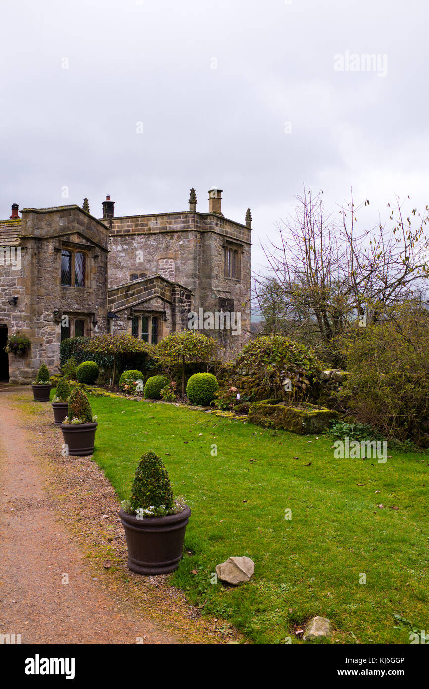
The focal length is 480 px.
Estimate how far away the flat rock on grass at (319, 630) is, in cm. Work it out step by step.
Endpoints: (304, 630), (333, 630)
True size ≈ 24.6 cm
Size in the image = 333 - 304 = 29 px
Distance = focal length · true size / size in the image = 480 · 24.6 / 29 = 407.2 cm
